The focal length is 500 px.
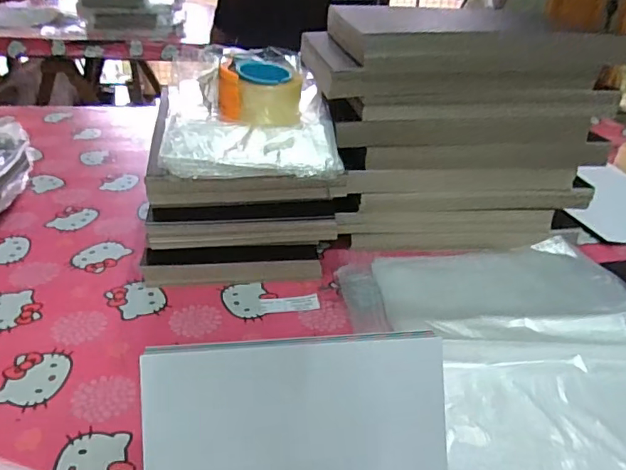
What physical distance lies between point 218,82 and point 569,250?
60.1 cm

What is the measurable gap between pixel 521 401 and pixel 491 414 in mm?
42

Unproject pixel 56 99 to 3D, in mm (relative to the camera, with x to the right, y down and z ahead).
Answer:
(-1173, -617, 2269)

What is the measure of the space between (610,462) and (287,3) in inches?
65.82

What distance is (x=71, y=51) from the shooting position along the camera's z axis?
208.4 centimetres

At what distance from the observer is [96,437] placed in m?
0.487

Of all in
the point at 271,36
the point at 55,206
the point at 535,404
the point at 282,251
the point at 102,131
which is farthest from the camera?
the point at 271,36

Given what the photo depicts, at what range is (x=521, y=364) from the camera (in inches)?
23.32

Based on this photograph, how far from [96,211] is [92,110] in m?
0.578

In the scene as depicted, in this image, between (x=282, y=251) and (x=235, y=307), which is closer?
(x=235, y=307)

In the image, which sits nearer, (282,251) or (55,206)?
(282,251)

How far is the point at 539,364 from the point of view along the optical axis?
1.958 feet

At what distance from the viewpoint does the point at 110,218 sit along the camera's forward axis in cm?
84.8

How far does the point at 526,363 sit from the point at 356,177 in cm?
33.8

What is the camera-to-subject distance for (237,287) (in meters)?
0.707

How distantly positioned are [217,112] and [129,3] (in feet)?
5.746

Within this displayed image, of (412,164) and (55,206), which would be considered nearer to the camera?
(412,164)

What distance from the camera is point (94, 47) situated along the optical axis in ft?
7.040

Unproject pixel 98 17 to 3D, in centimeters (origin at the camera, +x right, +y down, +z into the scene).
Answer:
(-92.2, -93.0, 215.7)

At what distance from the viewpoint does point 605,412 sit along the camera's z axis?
1.769 feet

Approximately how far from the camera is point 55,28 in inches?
86.26

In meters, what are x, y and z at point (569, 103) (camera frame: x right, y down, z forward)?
(0.360, -0.183, 0.722)

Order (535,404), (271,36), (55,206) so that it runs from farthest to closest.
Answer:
(271,36), (55,206), (535,404)
